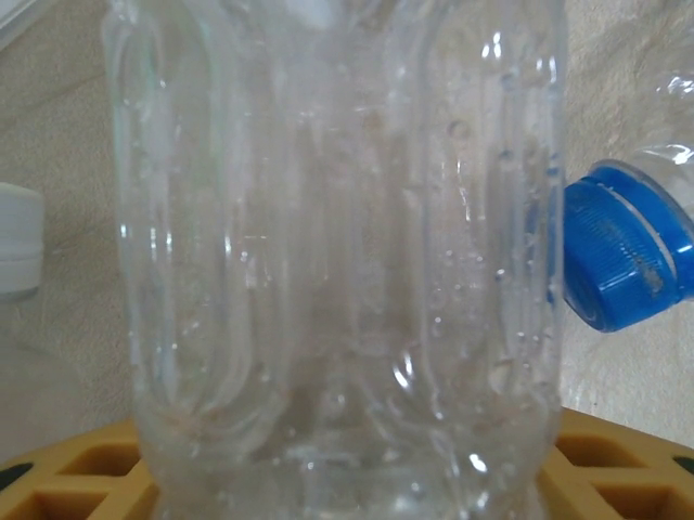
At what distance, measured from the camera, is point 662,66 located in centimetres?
10.2

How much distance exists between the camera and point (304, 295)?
0.300ft

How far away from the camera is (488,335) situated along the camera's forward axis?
95 mm

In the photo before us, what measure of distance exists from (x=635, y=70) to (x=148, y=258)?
0.12 metres

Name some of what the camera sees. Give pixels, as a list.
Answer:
- white cap (17,238)
- clear bottle (336,271)

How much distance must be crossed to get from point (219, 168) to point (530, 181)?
0.07 metres

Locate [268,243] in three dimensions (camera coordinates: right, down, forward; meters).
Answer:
(-0.016, -0.003, 0.092)

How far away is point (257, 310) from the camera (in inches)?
3.59

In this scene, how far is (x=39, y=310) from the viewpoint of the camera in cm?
10.0

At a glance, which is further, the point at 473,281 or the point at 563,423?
the point at 473,281

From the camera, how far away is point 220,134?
92 millimetres

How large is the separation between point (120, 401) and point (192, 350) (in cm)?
2.6

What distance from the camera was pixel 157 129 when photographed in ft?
0.31

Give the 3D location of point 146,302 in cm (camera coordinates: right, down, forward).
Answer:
(-4.6, 1.1, 9.9)

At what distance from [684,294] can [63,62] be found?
14.0cm

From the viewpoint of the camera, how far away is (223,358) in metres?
0.09

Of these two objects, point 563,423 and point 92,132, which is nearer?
point 563,423

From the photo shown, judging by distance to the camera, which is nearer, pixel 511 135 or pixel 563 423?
pixel 563 423
